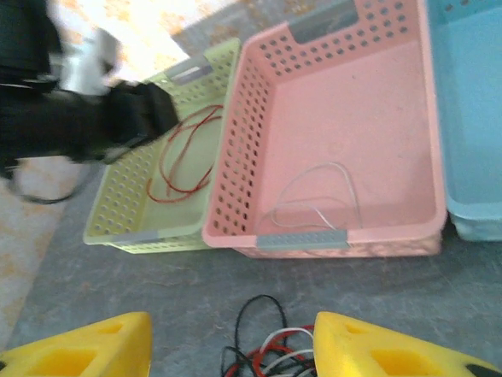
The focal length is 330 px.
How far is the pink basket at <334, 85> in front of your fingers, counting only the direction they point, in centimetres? 38.8cm more.
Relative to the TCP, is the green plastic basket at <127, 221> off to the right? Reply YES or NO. NO
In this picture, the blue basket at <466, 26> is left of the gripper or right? Right for the blue basket at <466, 26>.
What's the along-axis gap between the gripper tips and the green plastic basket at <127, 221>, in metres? About 0.370m, forward only.
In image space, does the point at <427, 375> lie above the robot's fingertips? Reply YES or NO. NO.
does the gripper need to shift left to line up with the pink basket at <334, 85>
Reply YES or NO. NO
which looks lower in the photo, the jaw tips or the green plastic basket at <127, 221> The jaw tips are lower in the photo.
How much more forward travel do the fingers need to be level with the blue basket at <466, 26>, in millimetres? Close to 349mm.
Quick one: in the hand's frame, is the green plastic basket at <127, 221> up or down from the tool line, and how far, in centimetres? The gripper should go 17.4cm down.
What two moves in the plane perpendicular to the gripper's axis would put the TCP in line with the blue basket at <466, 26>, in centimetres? The gripper should go 26.0cm right and 8.8cm up.
